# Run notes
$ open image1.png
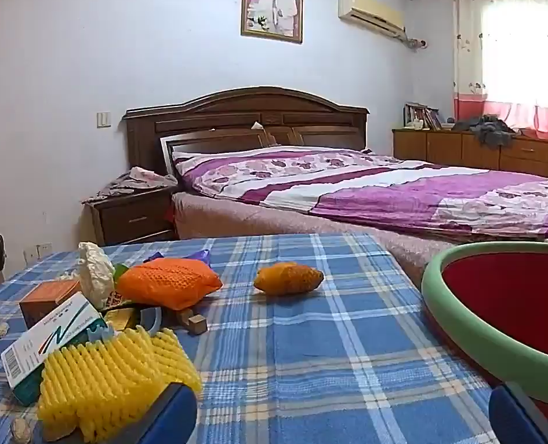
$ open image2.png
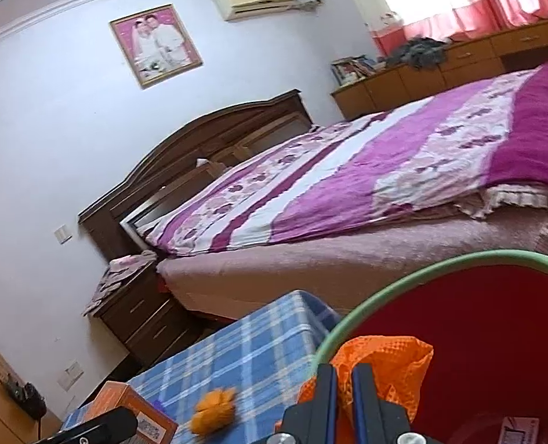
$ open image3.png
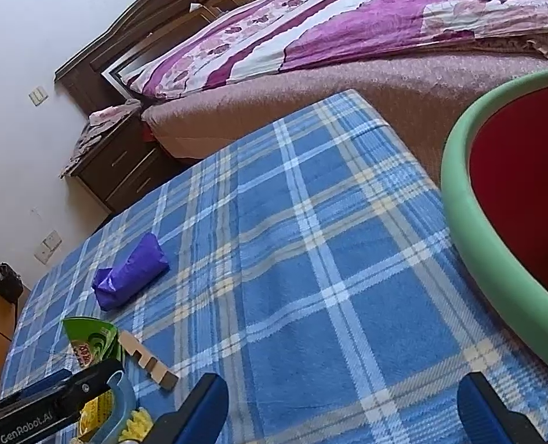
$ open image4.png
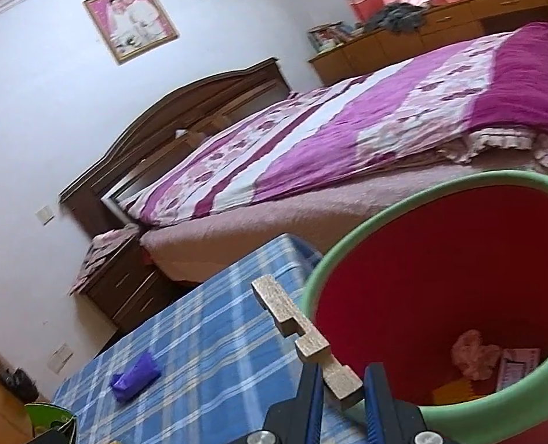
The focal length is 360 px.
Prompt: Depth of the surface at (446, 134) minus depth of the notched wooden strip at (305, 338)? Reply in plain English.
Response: Roughly 1.6 ft farther from the camera.

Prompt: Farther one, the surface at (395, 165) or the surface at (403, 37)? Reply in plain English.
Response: Farther: the surface at (403, 37)

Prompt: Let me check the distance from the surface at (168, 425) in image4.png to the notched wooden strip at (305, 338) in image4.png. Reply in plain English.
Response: Just about 0.9 ft.

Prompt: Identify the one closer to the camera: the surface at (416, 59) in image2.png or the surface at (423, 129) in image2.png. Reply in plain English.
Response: It looks like the surface at (423, 129) in image2.png is nearer.

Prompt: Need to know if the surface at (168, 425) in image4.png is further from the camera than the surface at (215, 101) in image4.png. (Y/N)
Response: N.

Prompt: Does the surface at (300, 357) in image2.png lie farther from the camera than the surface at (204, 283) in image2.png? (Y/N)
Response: N.

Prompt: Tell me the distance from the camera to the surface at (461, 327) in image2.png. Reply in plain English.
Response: The surface at (461, 327) in image2.png sits about 1.1 ft away.

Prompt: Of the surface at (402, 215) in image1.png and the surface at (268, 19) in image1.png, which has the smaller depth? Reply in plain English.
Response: That would be the surface at (402, 215) in image1.png.

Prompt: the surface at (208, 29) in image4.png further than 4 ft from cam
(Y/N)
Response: Y.

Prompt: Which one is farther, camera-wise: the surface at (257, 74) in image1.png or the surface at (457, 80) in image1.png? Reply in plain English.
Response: It's the surface at (457, 80) in image1.png.

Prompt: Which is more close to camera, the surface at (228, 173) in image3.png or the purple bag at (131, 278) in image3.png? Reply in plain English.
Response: The purple bag at (131, 278) in image3.png sits closer.

